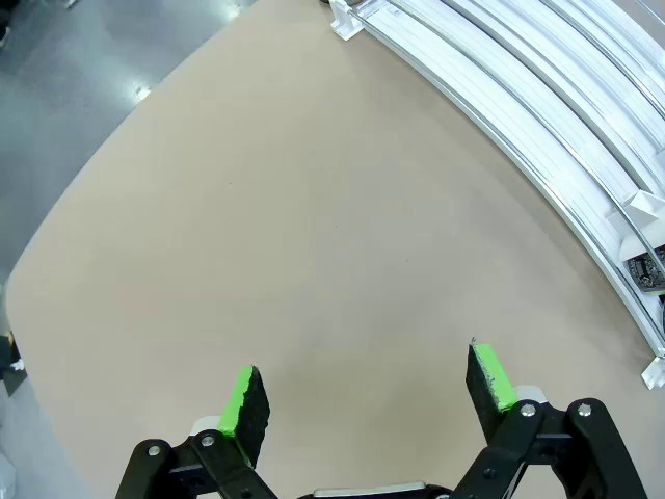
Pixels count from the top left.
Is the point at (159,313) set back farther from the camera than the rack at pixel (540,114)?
Yes
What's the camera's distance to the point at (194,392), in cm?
26.7
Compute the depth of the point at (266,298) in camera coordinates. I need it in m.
0.262
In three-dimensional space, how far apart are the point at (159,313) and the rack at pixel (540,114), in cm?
32.8
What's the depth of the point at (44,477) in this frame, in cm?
130.0
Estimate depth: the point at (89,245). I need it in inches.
12.0
